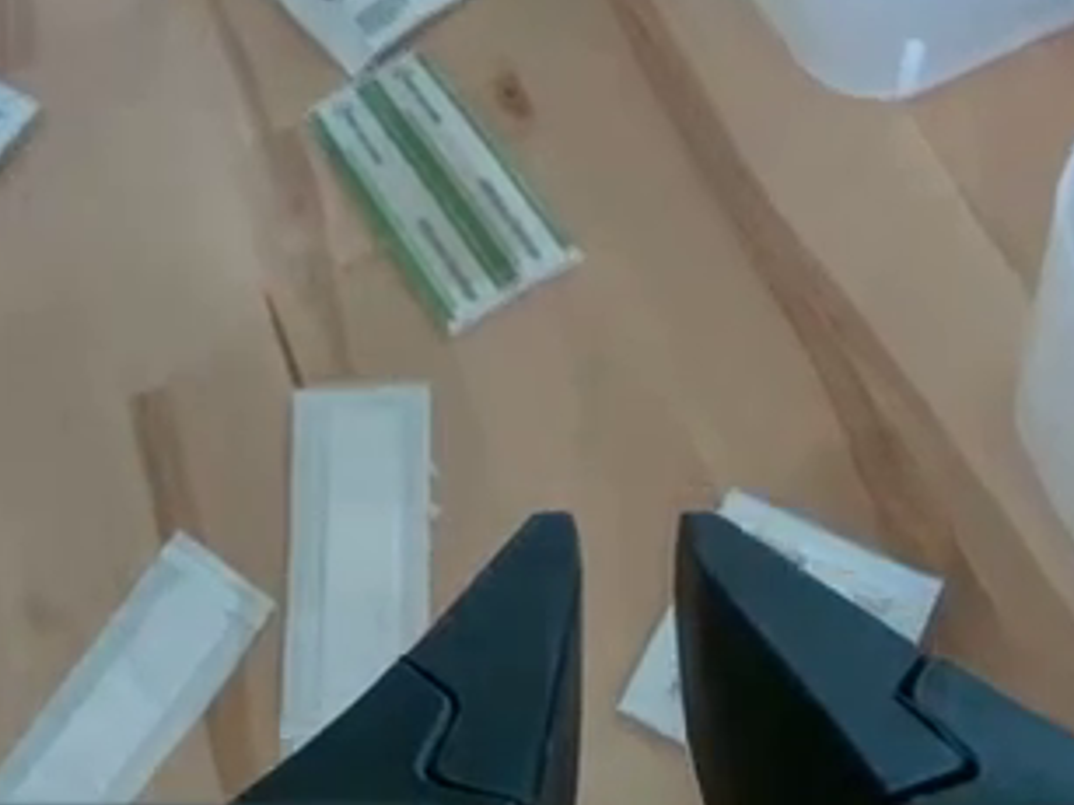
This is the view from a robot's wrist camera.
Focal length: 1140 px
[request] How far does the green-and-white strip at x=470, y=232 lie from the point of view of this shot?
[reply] 30.5 centimeters
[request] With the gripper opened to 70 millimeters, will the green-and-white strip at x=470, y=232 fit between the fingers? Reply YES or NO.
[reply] YES
